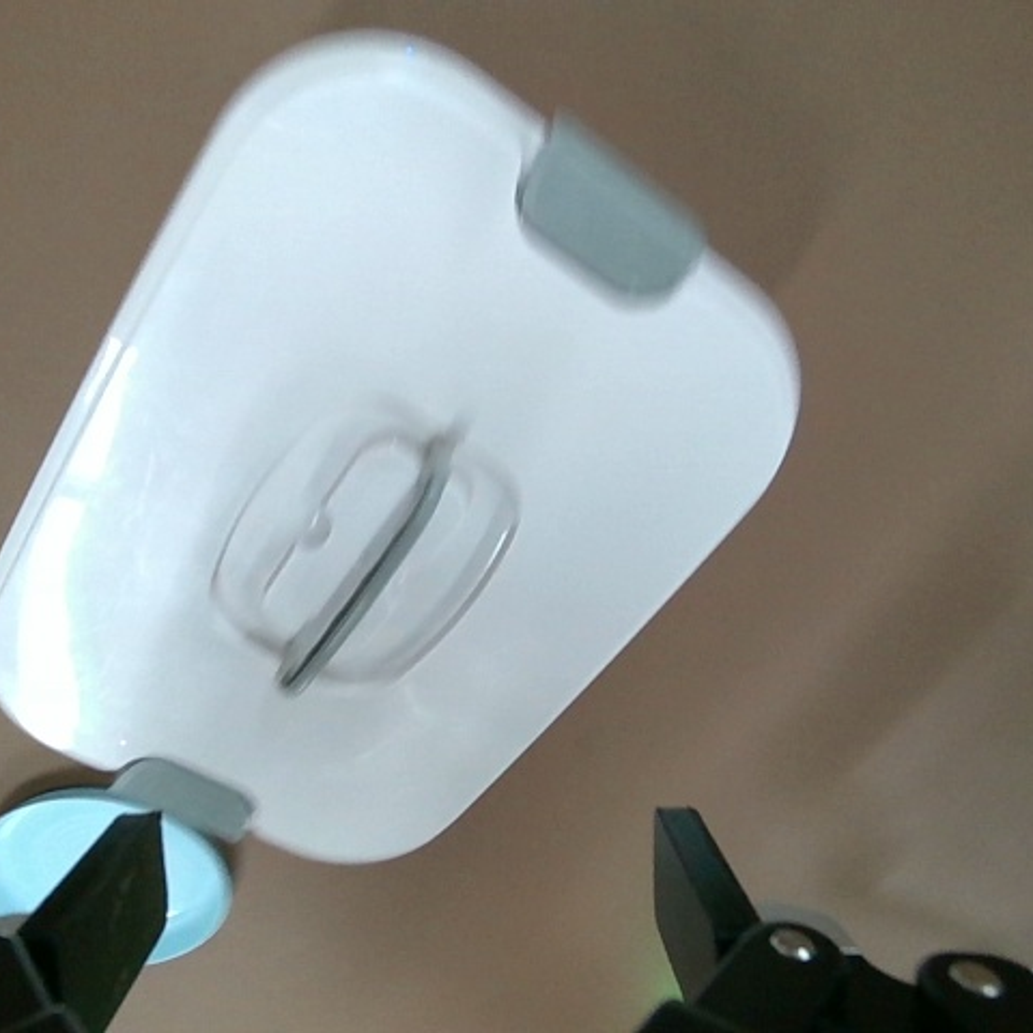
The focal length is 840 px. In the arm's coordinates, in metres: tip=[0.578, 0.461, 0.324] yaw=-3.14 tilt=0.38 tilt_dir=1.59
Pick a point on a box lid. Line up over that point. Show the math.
Box lid: at (394, 433)
Spot straight below the gripper: (425, 460)
Error right in the image ≈ -0.011 m
Error up in the image ≈ 0.011 m
Image right, in the arm's axes = (cos(yaw), sin(yaw)) = (cos(-3.14), sin(-3.14)) = (-1.000, -0.002)
Image up, in the arm's axes = (-sin(yaw), cos(yaw)) = (0.002, -1.000)
Move = error right · image right + error up · image up = -0.011 · (-1.000, -0.002) + 0.011 · (0.002, -1.000) = (0.011, -0.011) m
New position = tip + move = (0.578, 0.461) + (0.011, -0.011) = (0.589, 0.450) m
Length of the move = √(0.011² + (-0.011)²) = 0.016 m
Lined up before the move (within 0.02 m)? 0.016 < 0.02, so yes
